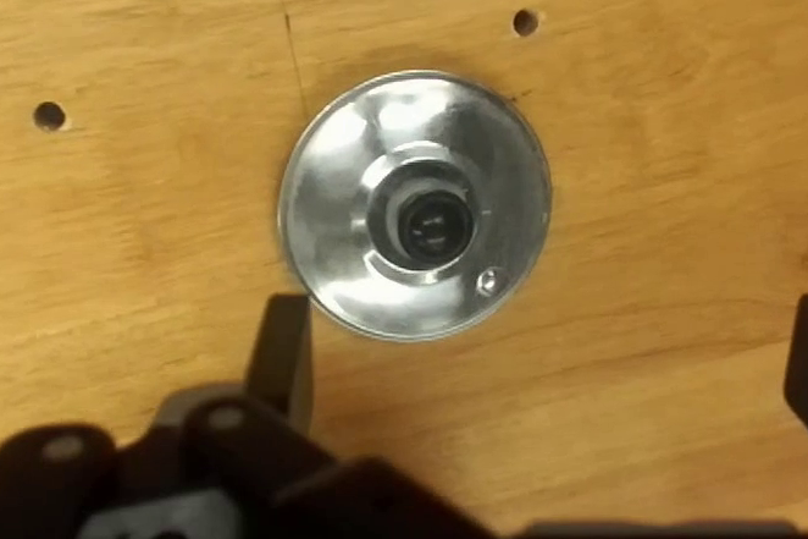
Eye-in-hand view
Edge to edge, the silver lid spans 3.8 inches.
